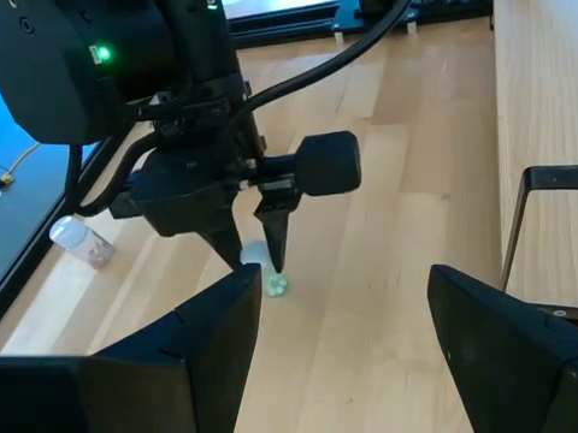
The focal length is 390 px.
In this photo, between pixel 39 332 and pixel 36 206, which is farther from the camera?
pixel 36 206

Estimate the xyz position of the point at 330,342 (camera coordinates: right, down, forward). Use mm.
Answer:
(35, 105, 323)

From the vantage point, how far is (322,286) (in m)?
0.356

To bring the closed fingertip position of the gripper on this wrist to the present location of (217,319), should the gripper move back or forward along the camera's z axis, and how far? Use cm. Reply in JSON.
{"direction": "back", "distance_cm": 3.5}

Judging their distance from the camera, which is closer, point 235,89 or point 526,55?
point 235,89

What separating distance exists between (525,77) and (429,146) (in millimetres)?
110

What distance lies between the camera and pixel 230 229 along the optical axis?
311mm

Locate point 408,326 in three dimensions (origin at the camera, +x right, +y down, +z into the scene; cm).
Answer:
(9.7, 8.9, 30.9)

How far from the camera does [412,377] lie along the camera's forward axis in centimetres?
28.6

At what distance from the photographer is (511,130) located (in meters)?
0.335

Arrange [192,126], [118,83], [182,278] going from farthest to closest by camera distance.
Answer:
[182,278]
[192,126]
[118,83]

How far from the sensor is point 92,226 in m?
0.518

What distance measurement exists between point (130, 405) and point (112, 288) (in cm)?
43.4

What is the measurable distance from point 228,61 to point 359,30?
0.400 m

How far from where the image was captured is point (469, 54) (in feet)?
1.593

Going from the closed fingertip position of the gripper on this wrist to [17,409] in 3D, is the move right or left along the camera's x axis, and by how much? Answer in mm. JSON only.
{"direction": "left", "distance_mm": 41}

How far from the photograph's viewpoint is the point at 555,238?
0.873 feet

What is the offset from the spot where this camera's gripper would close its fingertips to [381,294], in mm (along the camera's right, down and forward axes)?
(64, 47, 224)

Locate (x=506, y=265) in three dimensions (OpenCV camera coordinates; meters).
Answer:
(0.122, 0.027, 0.212)

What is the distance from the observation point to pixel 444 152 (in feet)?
1.322

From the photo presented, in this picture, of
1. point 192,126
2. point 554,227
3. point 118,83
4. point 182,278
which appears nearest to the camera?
point 118,83

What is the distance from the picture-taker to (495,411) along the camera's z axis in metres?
0.072

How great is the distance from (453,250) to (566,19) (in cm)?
29.0

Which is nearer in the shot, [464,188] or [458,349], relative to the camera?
[458,349]

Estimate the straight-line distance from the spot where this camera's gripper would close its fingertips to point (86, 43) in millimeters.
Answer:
153

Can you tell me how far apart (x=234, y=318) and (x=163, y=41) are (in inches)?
6.87

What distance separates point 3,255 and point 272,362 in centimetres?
49.5
